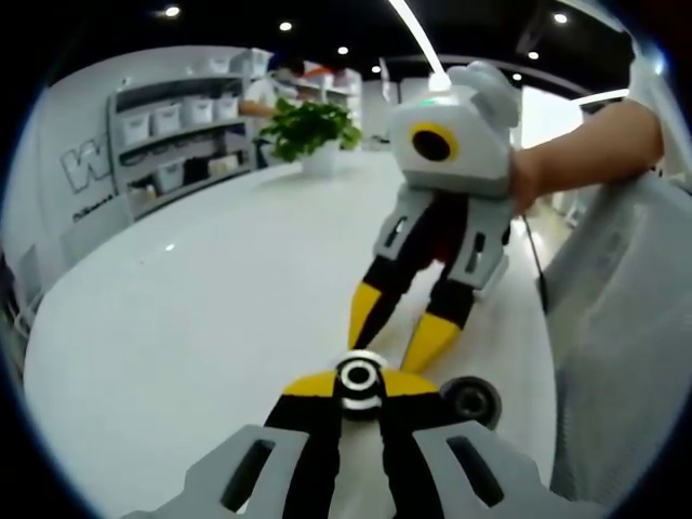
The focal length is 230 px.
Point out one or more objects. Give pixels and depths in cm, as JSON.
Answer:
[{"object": "white pot", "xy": [321, 163], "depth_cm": 73.6}, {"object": "leafy plant", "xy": [310, 128], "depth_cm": 63.8}]

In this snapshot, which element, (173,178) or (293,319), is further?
(173,178)

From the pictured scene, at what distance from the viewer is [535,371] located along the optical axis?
0.12 m

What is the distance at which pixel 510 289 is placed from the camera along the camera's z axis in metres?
0.20

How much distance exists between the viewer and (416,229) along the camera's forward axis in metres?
0.15

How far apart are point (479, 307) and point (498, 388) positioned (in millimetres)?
85

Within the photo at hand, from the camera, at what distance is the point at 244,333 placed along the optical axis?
176 millimetres

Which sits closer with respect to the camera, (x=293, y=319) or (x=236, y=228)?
(x=293, y=319)

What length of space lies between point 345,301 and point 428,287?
83 mm

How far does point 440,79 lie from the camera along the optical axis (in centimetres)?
352.6

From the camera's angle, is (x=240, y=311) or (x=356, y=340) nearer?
(x=356, y=340)

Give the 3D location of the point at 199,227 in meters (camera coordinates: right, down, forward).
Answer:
(-0.345, -0.085, 0.428)

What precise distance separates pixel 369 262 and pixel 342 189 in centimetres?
36.3

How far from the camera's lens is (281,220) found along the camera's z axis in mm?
403

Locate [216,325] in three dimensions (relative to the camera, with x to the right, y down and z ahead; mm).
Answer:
(-127, 57, 182)

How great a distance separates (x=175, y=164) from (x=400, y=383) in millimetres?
2395

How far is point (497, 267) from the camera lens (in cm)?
11.0

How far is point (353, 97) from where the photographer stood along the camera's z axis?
11.757ft
